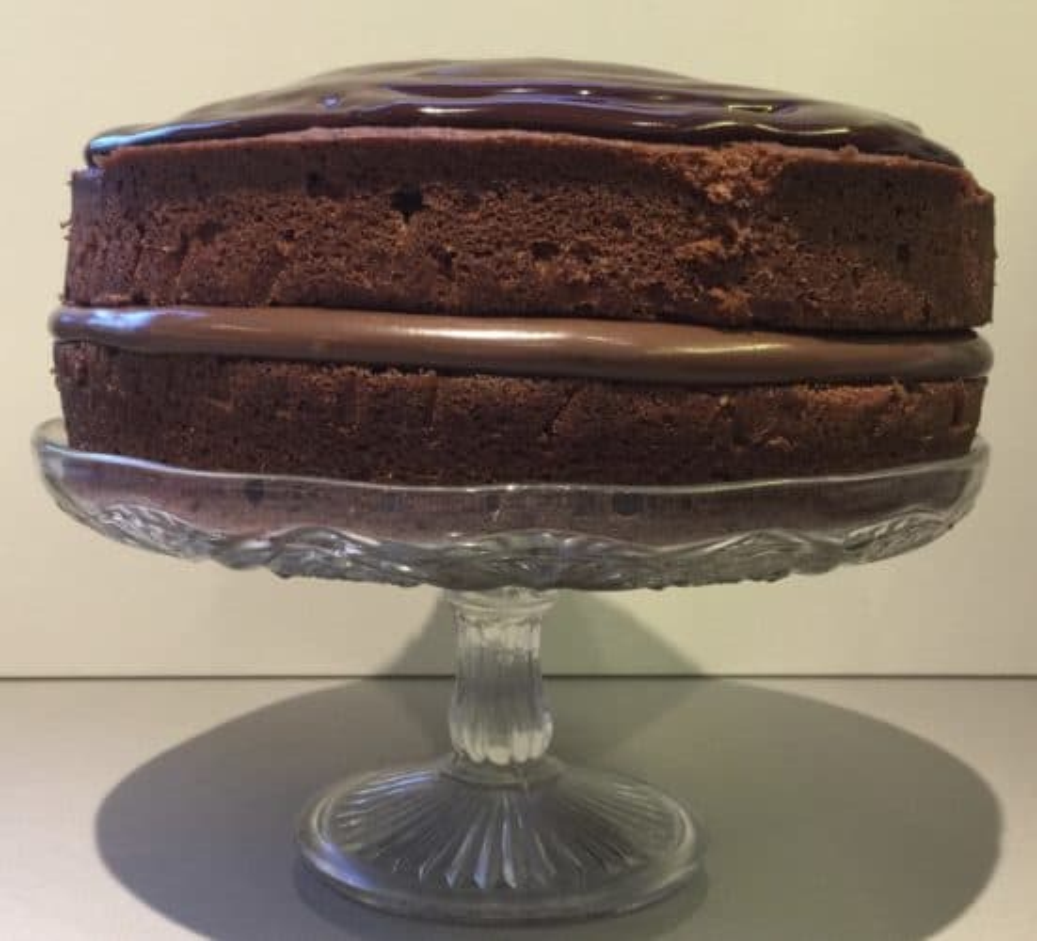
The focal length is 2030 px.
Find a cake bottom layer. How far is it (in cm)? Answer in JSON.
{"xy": [492, 418], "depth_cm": 46.0}
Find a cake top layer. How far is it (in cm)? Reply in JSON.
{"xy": [539, 111], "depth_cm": 45.7}
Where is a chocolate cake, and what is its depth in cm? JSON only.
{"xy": [526, 279], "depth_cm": 46.0}
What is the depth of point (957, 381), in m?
0.51
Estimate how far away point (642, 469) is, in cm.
46.7
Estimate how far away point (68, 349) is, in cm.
52.1
